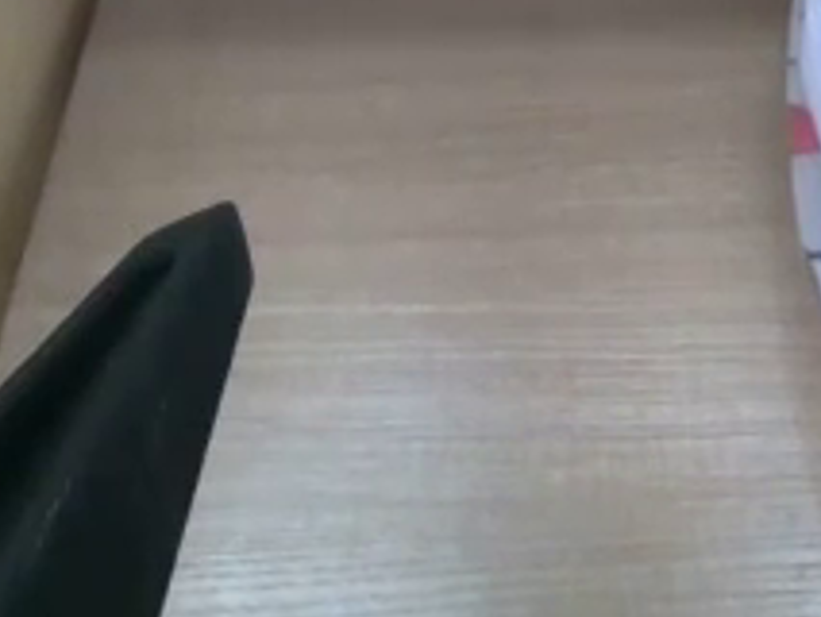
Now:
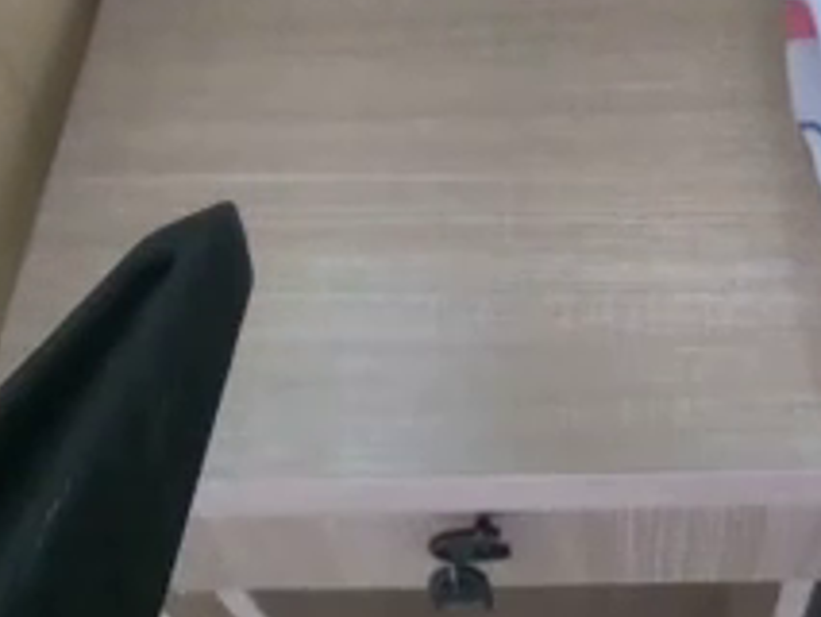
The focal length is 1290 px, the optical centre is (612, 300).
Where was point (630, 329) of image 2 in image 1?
[628, 480]
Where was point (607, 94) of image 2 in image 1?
[601, 211]
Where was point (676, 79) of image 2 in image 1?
[675, 192]
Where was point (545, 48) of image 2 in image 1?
[535, 159]
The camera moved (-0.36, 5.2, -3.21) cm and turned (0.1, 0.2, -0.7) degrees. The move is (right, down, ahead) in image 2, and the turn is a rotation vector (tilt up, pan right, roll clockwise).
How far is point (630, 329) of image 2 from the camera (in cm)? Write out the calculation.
Match in image 1: (628, 480)
Lens distortion: small
Corrected for the turn = (628, 480) rotated by (-0.1, -0.2, 0.7) degrees = (621, 482)
Disparity in y = 482 - 329 = 153 px
Pixels from centre = 482 - 300 = 182 px
Depth = (focal length * move down - pixels from centre * move ahead) / disparity = (1290 * 5.2 - 182 * (-3.21)) / 153 = (6708 - (-584.22)) / 153 = 7292.22 / 153 = 47.7 cm
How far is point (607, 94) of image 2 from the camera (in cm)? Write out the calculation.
Match in image 1: (601, 211)
Lens distortion: small
Corrected for the turn = (601, 211) rotated by (-0.1, -0.2, 0.7) degrees = (598, 213)
Disparity in y = 213 - 94 = 119 px
Pixels from centre = 213 - 300 = -87 px
Depth = (focal length * move down - pixels from centre * move ahead) / disparity = (1290 * 5.2 - (-87) * (-3.21)) / 119 = (6708 - 279.27) / 119 = 6428.73 / 119 = 54.0 cm
